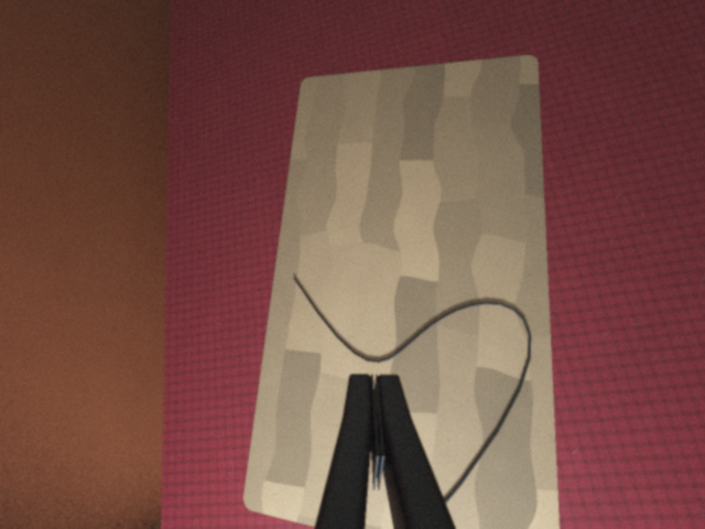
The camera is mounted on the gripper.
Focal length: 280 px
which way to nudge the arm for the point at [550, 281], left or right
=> right
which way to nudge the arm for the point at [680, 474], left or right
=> right
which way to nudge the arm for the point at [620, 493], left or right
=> right
